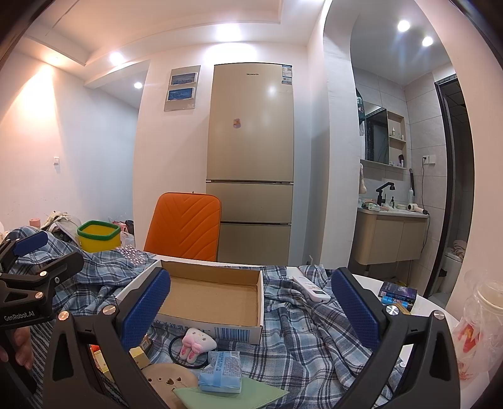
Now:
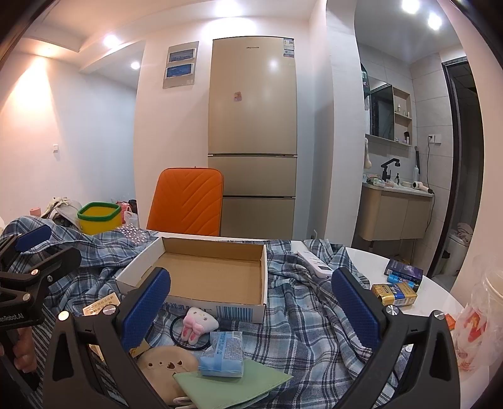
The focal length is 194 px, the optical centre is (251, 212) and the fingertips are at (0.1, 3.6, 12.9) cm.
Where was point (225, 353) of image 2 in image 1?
[224, 370]
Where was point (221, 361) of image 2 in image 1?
[220, 377]
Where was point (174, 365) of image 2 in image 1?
[173, 381]
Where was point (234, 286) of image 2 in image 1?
[232, 309]
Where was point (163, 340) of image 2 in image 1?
[162, 358]
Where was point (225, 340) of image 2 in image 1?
[224, 358]
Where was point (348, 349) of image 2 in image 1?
[342, 367]
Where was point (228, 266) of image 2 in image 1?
[226, 290]
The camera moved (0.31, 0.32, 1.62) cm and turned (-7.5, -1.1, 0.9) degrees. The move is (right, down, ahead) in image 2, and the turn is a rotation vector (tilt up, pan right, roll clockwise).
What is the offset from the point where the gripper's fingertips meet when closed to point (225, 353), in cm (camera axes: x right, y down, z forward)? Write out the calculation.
In image 1: (224, 370)
Lens distortion: too large to triangulate
Depth by eye ≈ 14.7 cm
Right of the camera ≈ -2.5 cm
Down from the camera ≈ 13.5 cm
From the fingertips = (right, down, depth) - fingertips = (-2.5, 13.5, 14.7) - (0.1, 3.6, 12.9) = (-2.6, 9.9, 1.8) cm
Is that point where the fingertips would close? no
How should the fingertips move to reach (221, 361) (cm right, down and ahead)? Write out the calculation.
In image 1: (220, 377)
Lens distortion: too large to triangulate
Depth by eye ≈ 13.9 cm
Right of the camera ≈ -2.8 cm
Down from the camera ≈ 13.9 cm
From the fingertips = (right, down, depth) - fingertips = (-2.8, 13.9, 13.9) - (0.1, 3.6, 12.9) = (-2.9, 10.3, 1.0) cm
Is that point where the fingertips would close? no
